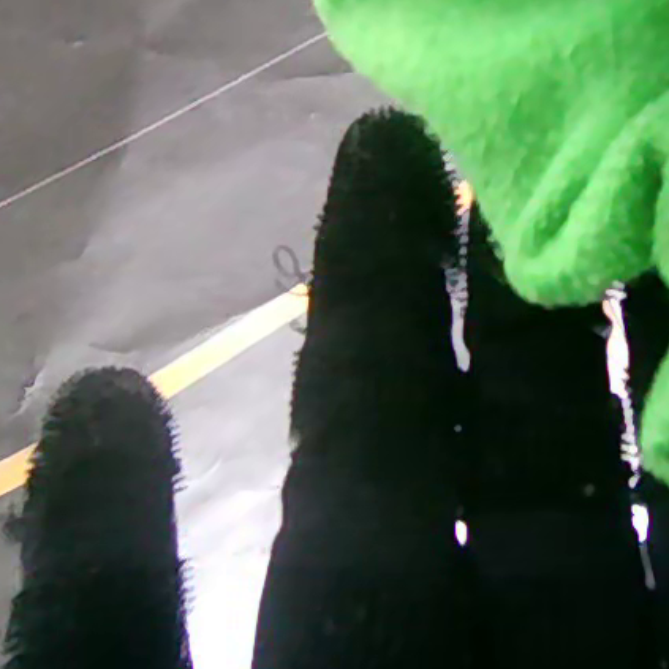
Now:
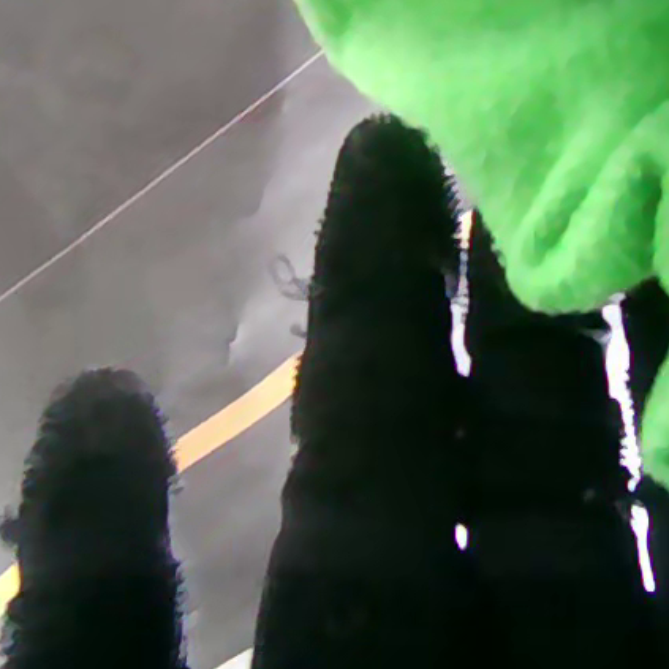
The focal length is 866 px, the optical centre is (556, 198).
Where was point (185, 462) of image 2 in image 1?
out of view
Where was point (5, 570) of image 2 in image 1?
out of view
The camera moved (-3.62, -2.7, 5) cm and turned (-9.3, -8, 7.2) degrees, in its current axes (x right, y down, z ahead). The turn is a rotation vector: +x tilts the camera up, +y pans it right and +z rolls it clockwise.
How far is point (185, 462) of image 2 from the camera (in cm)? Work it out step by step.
In image 1: out of view, so can't triangulate
Depth: about 55.5 cm
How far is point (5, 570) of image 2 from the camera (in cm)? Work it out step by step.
In image 1: out of view, so can't triangulate
Depth: about 54.9 cm
